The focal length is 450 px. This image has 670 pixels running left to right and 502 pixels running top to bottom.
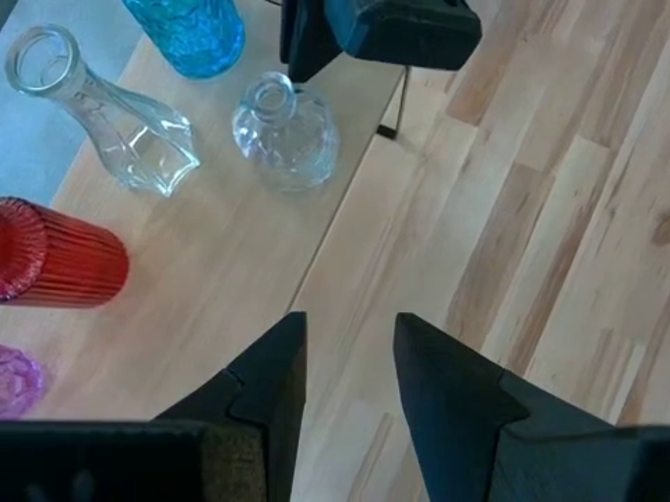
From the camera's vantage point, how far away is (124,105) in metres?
0.261

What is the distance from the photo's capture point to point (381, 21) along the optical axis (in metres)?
0.153

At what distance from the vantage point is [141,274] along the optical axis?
1.027ft

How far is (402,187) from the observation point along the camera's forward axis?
18.20 inches

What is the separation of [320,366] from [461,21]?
13.44 inches

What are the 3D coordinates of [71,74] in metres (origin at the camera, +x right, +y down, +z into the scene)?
(-0.128, -0.086, 0.214)

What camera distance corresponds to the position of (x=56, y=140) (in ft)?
4.617

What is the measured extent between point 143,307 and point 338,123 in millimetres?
188

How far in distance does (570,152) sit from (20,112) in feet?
5.361

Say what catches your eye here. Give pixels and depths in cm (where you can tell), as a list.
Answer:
- shelf (221, 265): 31.1 cm
- angular clear vase (105, 119)
- round clear vase (284, 133)
- teal-blue vase (187, 28): 28.2 cm
- red vase (13, 251): 22.2 cm

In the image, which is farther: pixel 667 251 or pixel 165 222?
pixel 667 251

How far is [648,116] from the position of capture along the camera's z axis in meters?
0.458

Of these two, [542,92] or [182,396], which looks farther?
[542,92]

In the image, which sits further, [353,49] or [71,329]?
[71,329]

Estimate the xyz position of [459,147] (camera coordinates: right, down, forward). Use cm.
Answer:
(12.6, -10.5, 46.5)

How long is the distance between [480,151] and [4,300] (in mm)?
417

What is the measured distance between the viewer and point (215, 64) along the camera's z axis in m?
0.323

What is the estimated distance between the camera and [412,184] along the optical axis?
46.2cm
